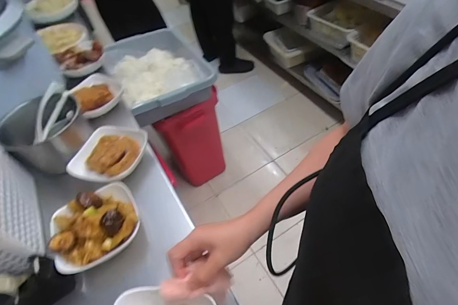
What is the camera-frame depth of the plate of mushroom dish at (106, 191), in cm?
52.2
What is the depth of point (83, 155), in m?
0.612
